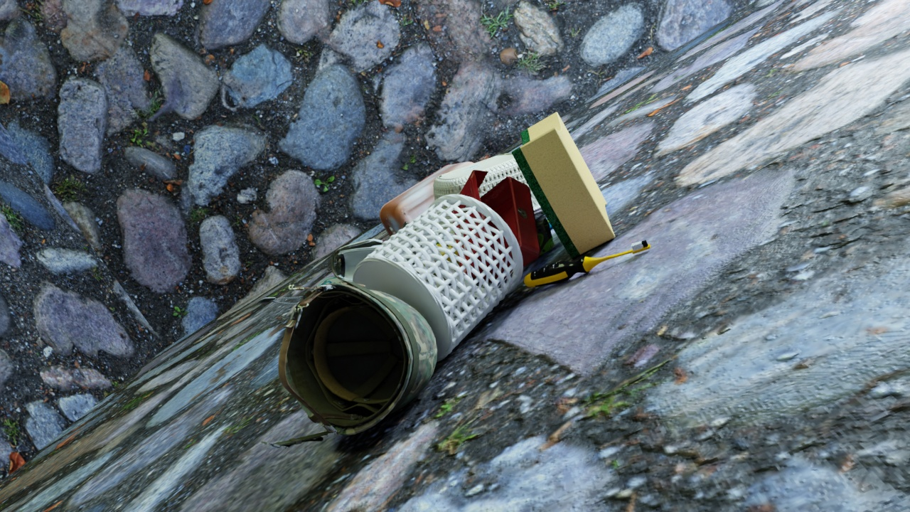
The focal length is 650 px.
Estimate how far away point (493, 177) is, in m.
1.330
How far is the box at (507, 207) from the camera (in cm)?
112.9
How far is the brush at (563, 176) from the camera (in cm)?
109.9
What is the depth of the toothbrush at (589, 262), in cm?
93.5
